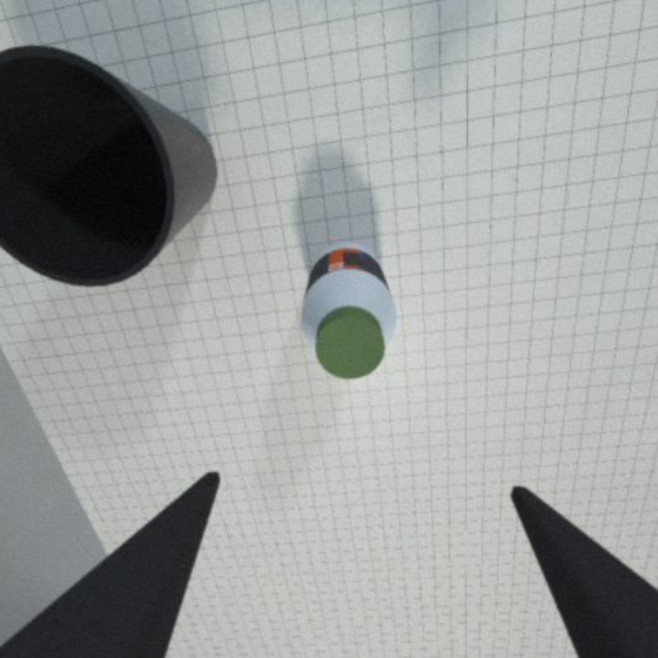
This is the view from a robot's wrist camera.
So how far away from us is point x=200, y=284 in this picture? Answer in a sentence.
The depth is 0.272m.
How far is the bottle at pixel x=348, y=311 from me, looking through this camera? Tell me briefly.
About 0.174m from the camera.
Is point x=346, y=216 at a shallower depth than the cup at pixel x=75, y=165?
nope
Does point x=252, y=302 appear closer to the camera than point x=47, y=233 in this picture?
nope
Report the depth value at point x=186, y=55. Tell me briefly.
Estimated at 0.219m.
How far is point x=543, y=193 from where the picture was taken? Answer in a sentence.
I'd estimate 0.245m.
Point x=310, y=655 — depth? Tell me briefly.
About 0.443m from the camera.
